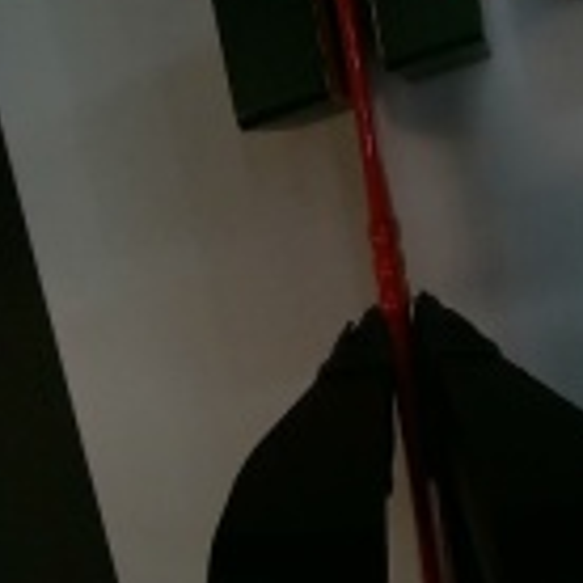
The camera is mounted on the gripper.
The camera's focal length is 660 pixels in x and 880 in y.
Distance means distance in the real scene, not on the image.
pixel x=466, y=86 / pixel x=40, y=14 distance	11 cm
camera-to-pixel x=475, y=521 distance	8 cm
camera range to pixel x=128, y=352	18 cm
